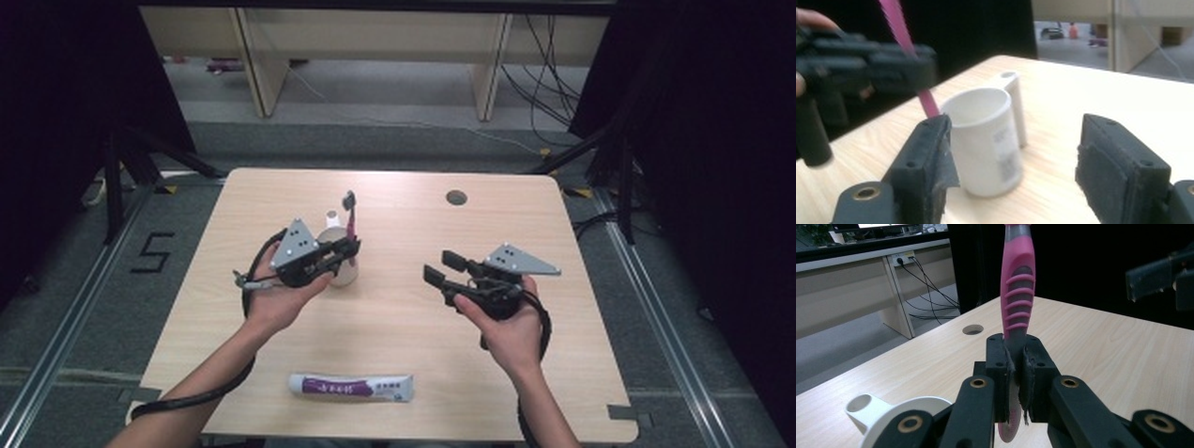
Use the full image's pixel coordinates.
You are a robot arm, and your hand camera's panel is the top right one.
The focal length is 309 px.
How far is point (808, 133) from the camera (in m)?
0.25
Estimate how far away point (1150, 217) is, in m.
0.07
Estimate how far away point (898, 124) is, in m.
0.52
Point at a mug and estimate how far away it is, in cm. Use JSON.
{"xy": [987, 139], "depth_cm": 28.7}
